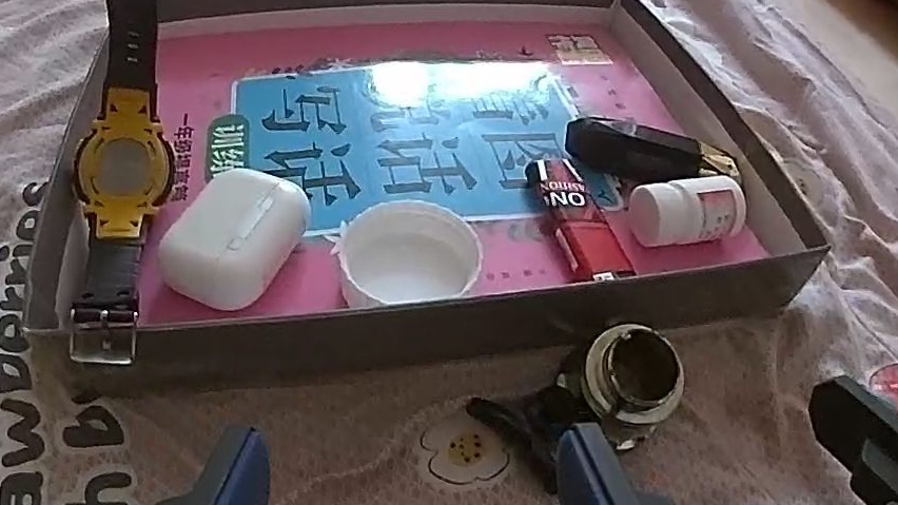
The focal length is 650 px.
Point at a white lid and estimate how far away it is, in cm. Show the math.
Pixel: (412, 258)
Edge pixels: (337, 259), (481, 244)
Span in the image = sqrt((481 - 337)^2 + (259 - 244)^2) = 145 px
Actual span ≈ 5.2 cm
Depth = focal length * actual span / span in the image = 650 * 5.2 / 145 = 23.3 cm
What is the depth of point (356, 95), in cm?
31.5
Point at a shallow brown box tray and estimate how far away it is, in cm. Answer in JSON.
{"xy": [689, 74], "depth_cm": 32.2}
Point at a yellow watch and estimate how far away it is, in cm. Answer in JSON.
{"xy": [121, 167], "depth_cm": 23.8}
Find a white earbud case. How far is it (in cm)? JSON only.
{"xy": [235, 238], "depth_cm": 22.2}
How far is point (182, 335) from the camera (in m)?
0.187
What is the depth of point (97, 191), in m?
0.235
